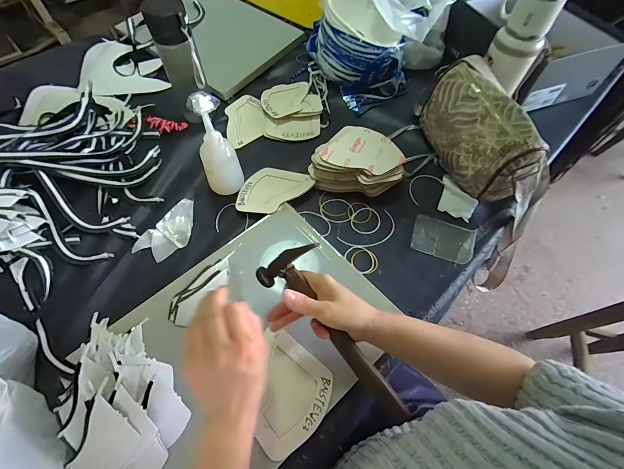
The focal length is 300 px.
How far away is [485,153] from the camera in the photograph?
514 millimetres

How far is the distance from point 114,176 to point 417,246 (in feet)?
1.89

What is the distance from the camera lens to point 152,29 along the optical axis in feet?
1.66

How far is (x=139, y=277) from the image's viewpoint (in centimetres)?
48.9

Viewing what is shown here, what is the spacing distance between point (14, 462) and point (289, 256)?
32.9 centimetres

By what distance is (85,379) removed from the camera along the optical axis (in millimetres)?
337

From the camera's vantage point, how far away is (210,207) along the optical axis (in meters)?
0.55

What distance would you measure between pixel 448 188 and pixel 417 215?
0.281 feet

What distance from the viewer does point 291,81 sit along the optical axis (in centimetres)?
72.7

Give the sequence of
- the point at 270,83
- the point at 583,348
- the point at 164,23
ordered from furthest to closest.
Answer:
the point at 583,348 → the point at 270,83 → the point at 164,23

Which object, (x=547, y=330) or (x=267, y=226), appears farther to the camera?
(x=547, y=330)

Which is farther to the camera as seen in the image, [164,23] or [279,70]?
[279,70]

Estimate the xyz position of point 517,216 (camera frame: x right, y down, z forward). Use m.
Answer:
(0.377, -0.033, 0.557)

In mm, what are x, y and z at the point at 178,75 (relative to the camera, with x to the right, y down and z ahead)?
(-247, -295, 564)

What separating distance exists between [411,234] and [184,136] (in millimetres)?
496

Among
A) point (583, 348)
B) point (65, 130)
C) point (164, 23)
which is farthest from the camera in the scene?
point (583, 348)

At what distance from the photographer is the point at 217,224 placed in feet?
1.76

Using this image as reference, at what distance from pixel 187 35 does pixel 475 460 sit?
26.16 inches

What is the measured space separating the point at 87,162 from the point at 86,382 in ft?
1.39

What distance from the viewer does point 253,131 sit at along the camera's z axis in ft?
2.11

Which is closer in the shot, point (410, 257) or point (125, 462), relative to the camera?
point (125, 462)

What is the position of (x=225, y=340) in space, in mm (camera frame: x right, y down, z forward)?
(-81, 100, 286)

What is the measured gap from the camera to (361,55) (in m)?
0.63
